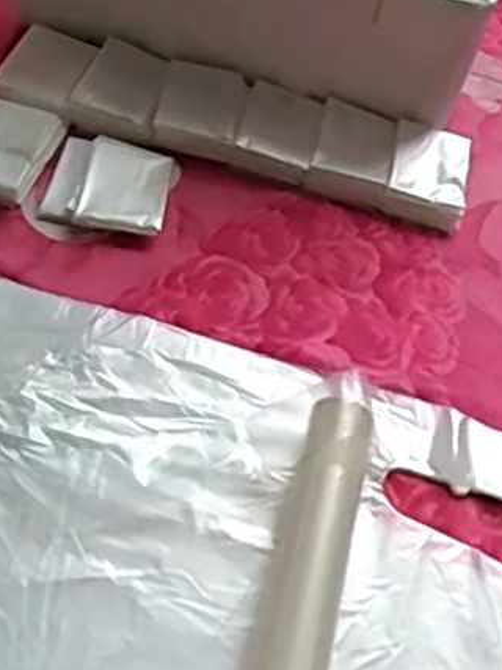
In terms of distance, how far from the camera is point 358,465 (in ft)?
1.836

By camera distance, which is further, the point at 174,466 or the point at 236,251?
the point at 236,251

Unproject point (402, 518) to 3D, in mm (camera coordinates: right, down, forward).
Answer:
(92, 110, 575)

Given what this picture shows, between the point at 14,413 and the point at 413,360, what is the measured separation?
0.271m

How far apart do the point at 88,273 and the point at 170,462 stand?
163mm

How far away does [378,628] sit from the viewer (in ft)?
1.753

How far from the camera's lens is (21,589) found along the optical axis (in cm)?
52.2

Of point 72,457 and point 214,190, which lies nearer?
point 72,457

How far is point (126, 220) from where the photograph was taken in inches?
26.33

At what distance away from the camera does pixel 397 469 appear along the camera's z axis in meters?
0.595

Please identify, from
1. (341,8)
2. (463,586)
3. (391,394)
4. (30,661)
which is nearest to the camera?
(30,661)

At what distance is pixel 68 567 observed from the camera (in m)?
0.532

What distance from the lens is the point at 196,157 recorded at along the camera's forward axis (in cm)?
72.6

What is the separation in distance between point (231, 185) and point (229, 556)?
302mm

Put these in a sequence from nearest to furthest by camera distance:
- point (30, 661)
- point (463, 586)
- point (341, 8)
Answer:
point (30, 661) → point (463, 586) → point (341, 8)

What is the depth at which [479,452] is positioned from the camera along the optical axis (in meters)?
0.598

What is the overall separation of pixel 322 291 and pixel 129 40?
0.956 feet

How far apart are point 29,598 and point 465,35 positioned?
505 millimetres

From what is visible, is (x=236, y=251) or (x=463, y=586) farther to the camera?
(x=236, y=251)

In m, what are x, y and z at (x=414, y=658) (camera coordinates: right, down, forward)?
(0.090, 0.175, 0.528)

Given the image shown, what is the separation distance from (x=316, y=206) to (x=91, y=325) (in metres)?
0.214

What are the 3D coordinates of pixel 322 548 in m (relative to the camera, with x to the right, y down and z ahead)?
(0.039, 0.116, 0.523)

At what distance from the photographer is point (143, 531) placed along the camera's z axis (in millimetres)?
545
